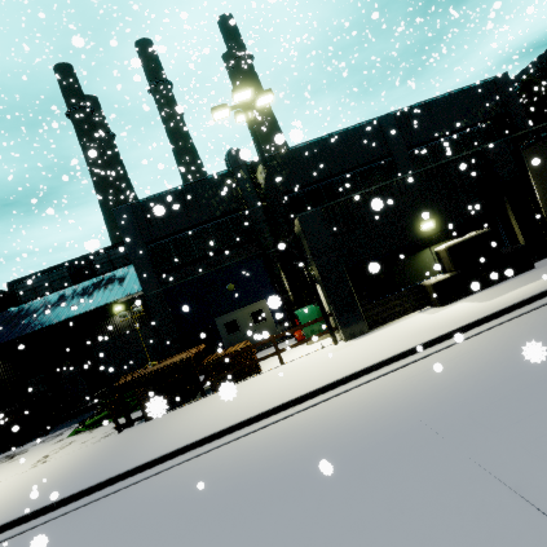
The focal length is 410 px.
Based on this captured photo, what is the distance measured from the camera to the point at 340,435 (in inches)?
311

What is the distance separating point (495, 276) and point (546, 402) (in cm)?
348

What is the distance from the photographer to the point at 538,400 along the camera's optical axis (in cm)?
613

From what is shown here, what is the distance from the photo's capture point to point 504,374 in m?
7.53

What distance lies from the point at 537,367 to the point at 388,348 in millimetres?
4755

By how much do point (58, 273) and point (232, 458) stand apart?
29.0 m

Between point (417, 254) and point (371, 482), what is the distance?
1136 centimetres

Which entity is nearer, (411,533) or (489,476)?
(411,533)

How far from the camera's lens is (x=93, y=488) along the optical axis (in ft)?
34.0

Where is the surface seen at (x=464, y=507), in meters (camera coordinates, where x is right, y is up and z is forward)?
(2.14, -2.60, 4.58)

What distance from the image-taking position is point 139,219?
23.2m

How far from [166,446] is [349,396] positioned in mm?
4966

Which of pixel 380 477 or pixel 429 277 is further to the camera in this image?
pixel 429 277

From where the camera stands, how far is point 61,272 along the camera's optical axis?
33.2 m

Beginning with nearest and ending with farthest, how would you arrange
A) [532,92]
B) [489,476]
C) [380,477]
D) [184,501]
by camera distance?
[489,476]
[380,477]
[184,501]
[532,92]

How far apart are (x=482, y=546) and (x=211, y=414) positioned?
31.2ft

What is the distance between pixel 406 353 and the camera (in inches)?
426

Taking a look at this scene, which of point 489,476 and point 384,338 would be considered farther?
point 384,338

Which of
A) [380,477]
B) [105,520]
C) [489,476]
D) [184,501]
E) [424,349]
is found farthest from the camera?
[424,349]

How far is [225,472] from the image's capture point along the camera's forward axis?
8444mm

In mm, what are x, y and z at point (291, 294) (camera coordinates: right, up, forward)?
(1031, -1068, 22128)

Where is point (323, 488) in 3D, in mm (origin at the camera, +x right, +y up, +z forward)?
(774, -3196, 6273)

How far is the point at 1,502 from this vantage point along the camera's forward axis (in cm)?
1232
